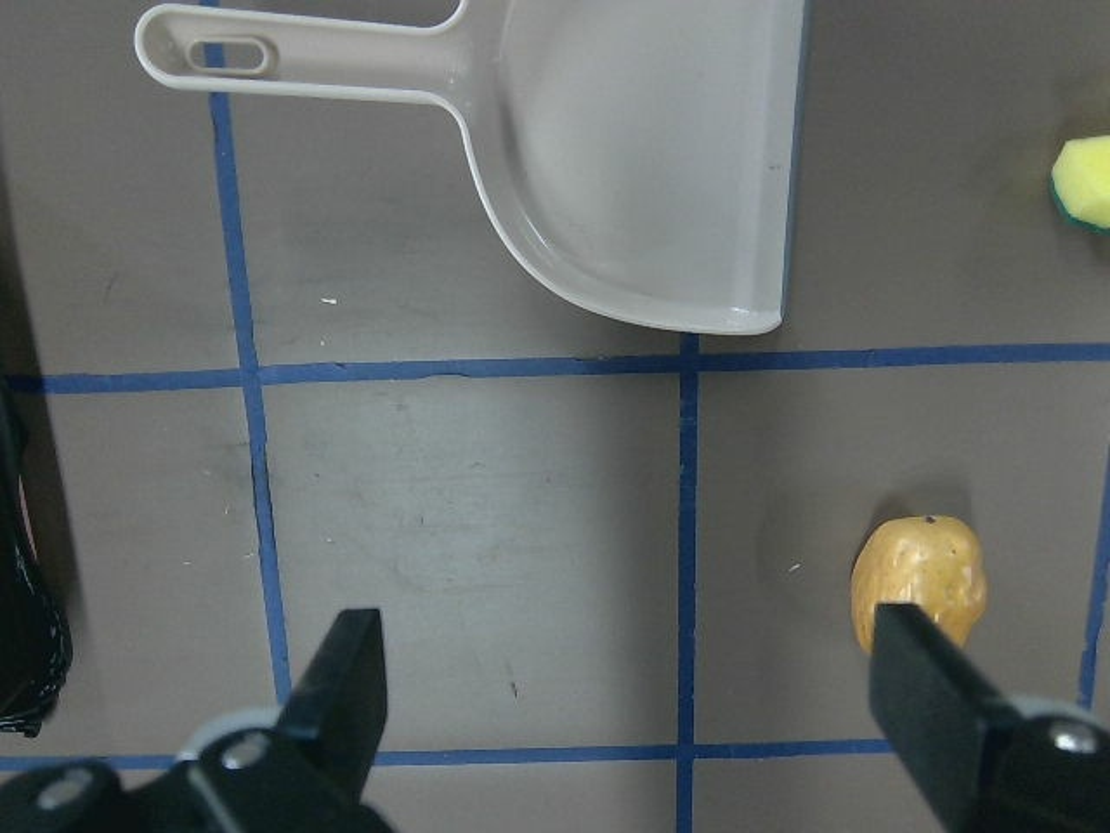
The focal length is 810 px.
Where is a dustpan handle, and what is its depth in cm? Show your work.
Location: (274, 52)
Edge pixels: (139, 55), (465, 51)
Size in the image = √((465 − 139)² + (55 − 51)²) = 326 px
Real size ≈ 13.4 cm
Distance = focal length × real size / size in the image = 810 × 13.4 / 326 = 33.3 cm
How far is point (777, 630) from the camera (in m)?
0.473
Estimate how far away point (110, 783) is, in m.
0.092
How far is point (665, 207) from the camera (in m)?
0.417
